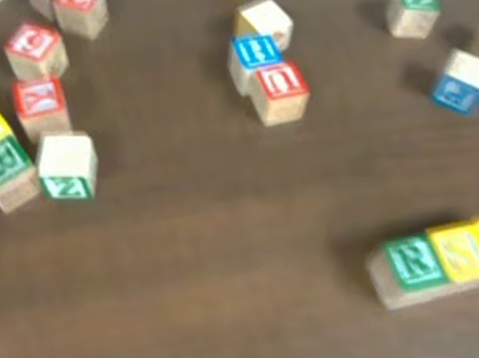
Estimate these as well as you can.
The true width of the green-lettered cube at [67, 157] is 0.03m.
